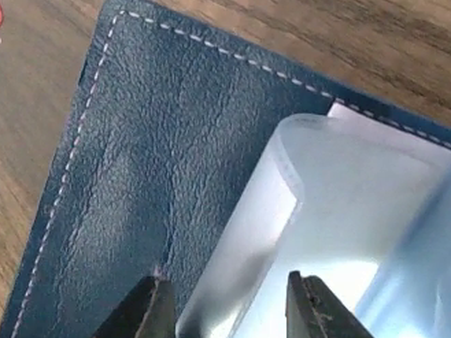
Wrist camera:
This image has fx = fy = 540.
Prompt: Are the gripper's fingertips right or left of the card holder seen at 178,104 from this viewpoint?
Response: right

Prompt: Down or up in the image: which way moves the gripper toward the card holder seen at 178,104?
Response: up

